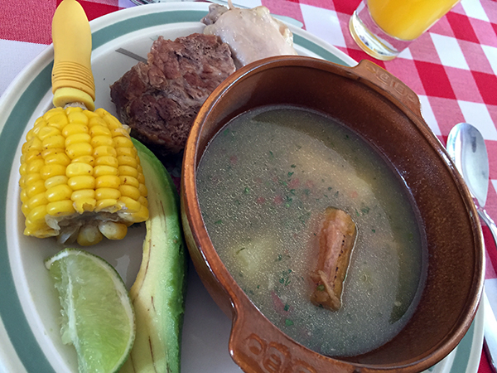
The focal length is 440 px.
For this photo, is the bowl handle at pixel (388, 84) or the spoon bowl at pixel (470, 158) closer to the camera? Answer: The bowl handle.
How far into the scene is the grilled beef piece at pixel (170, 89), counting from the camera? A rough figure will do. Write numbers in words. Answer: Twenty-one centimetres.
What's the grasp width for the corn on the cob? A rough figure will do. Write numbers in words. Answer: Five centimetres.
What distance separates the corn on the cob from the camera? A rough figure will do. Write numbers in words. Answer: Seventeen centimetres.
